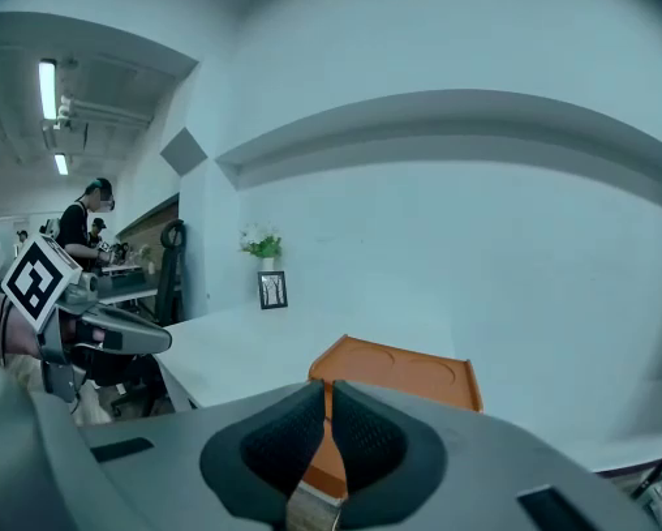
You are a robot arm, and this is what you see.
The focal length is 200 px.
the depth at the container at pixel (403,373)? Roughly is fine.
9 inches
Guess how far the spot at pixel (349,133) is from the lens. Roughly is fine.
22 inches
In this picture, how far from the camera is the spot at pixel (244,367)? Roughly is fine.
12 inches
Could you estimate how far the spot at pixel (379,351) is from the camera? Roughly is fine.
12 inches
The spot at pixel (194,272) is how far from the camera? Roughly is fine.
32 inches
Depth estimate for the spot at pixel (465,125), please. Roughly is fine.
16 inches
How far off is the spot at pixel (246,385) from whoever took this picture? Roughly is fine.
10 inches
